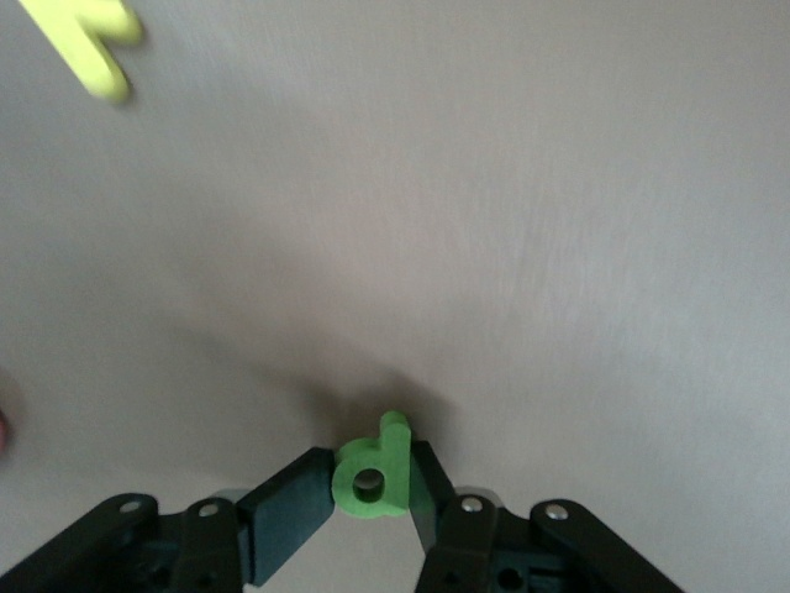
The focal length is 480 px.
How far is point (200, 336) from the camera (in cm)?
14.4
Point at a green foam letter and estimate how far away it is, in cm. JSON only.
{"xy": [377, 493], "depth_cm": 14.9}
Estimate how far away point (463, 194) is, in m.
0.14
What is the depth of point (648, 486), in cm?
16.7
